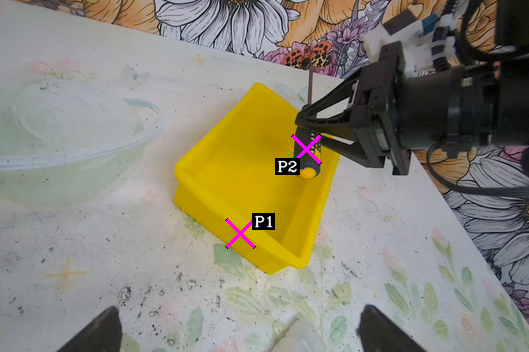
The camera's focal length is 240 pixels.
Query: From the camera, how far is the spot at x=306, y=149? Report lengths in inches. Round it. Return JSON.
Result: {"answer_in": 10}
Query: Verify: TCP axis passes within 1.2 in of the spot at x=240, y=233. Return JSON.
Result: {"answer": false}
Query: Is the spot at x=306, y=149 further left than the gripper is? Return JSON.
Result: {"answer": false}
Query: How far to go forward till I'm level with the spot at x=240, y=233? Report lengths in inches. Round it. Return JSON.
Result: {"answer_in": 6}
